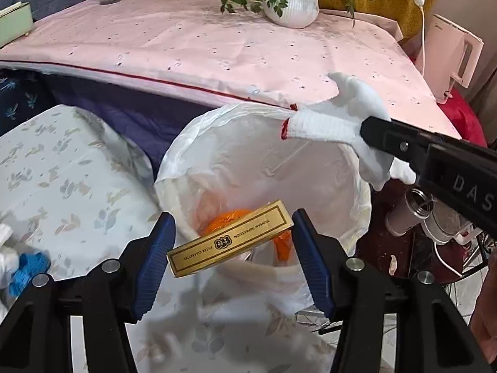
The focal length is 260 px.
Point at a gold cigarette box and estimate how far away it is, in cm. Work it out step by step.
Location: (231, 238)
Edges: (223, 226), (236, 256)
Span in the image = √((236 - 223)² + (256 - 226)²) = 33 px
Actual span ≈ 1.4 cm
Distance = focal length · actual span / span in the image = 260 · 1.4 / 33 = 11.0 cm
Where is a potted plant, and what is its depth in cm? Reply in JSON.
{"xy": [293, 3], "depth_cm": 58.6}
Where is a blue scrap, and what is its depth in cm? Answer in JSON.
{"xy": [29, 267], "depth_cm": 16.4}
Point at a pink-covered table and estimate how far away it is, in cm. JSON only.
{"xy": [231, 53], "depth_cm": 47.9}
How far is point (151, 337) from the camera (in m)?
0.162
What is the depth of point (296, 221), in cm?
10.5
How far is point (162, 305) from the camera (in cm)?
18.4
